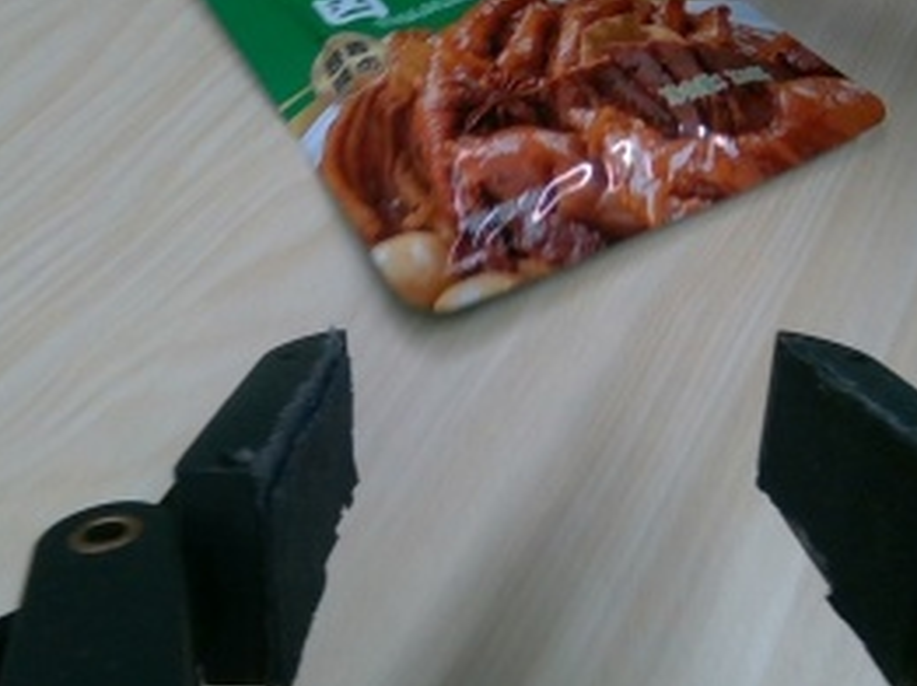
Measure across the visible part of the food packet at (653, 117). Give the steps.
Physical size ~ 18.1 cm
Edges: (281, 117), (883, 117)
Size in the image = 883 - 281 = 602 px
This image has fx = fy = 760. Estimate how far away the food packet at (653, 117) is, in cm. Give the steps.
Distance from the camera = focal length * physical size / size in the image = 760 * 18.1 / 602 = 22.9 cm
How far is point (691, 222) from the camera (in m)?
0.21
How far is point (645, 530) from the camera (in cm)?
16.3
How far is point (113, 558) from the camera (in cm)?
6.3
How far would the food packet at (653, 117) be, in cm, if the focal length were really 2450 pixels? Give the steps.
Distance from the camera = focal length * physical size / size in the image = 2450 * 18.1 / 602 = 73.7 cm
